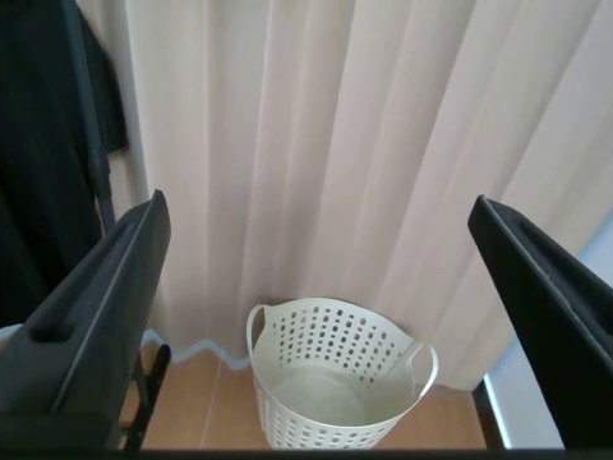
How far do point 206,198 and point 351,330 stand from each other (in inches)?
22.90

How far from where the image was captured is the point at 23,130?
0.729 m

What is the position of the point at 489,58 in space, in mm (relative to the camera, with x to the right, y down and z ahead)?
(326, -306, 743)

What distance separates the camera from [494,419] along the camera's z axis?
4.092ft

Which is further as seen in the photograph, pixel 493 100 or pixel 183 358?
pixel 183 358

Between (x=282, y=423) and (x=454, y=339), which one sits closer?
(x=282, y=423)

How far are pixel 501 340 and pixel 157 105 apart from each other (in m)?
1.105

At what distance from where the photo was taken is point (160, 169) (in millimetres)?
914

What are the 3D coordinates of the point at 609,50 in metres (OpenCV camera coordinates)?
(0.528, -0.313, 0.731)

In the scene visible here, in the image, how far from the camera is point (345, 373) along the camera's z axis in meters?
1.299

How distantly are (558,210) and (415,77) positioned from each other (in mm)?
458

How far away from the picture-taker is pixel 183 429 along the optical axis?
1.126 m

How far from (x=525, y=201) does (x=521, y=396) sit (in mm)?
595

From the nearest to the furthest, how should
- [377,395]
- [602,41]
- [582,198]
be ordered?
[602,41] < [582,198] < [377,395]

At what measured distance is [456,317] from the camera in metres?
1.161

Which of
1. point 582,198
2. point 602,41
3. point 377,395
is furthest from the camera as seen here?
point 377,395

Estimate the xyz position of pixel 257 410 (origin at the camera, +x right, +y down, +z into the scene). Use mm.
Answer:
(-146, 535, 1210)

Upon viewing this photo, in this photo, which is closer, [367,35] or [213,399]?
[367,35]

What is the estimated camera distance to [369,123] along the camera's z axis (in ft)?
2.746

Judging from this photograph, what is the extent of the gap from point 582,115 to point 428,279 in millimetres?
494

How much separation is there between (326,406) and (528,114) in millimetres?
963

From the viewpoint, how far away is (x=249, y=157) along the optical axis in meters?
0.895

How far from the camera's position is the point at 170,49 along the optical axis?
75.9cm
